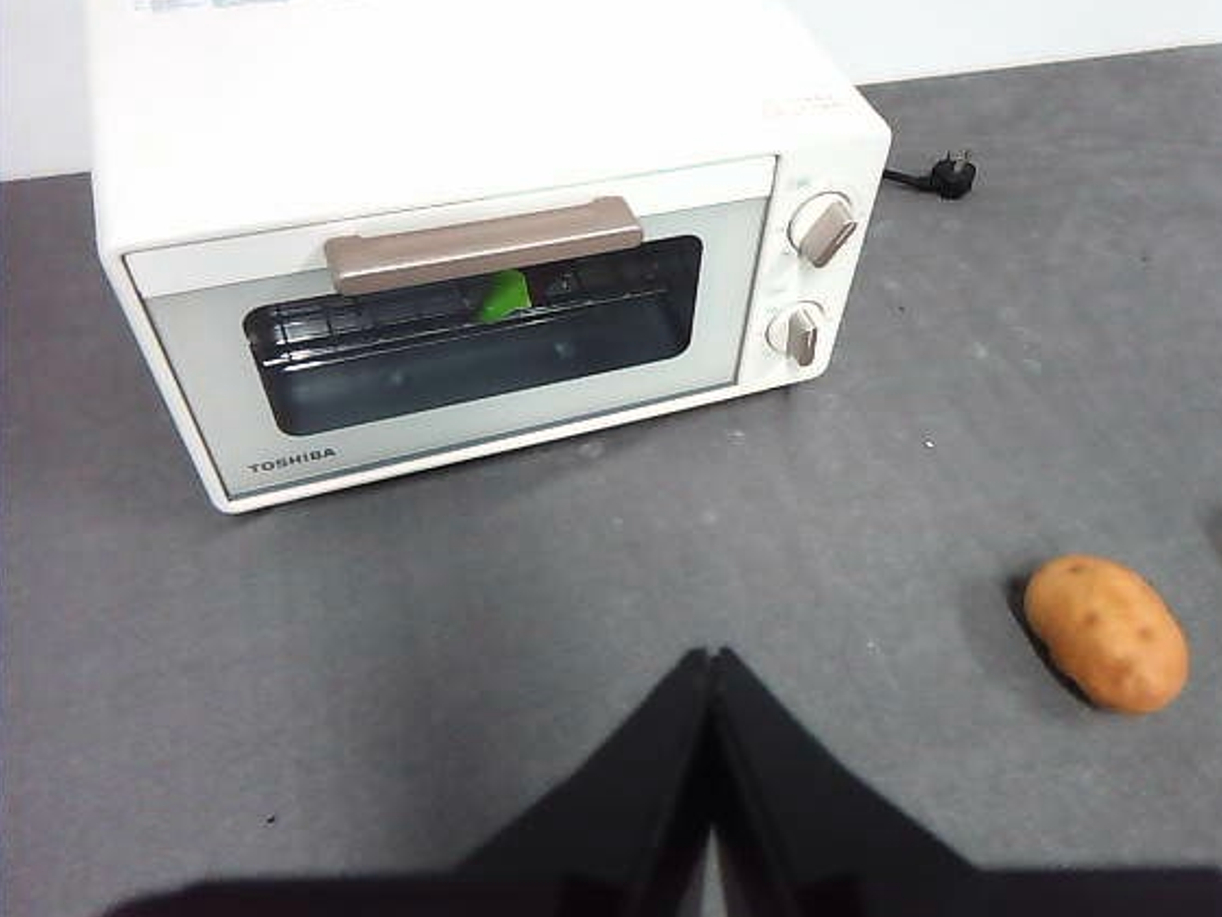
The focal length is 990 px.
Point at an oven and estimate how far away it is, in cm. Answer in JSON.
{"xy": [434, 57], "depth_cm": 49.5}
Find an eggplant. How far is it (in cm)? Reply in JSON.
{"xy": [502, 295], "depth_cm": 49.2}
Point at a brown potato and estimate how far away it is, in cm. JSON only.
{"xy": [1105, 632], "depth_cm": 50.5}
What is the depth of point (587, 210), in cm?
45.2
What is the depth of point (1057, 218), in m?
0.817
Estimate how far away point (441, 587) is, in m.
0.541
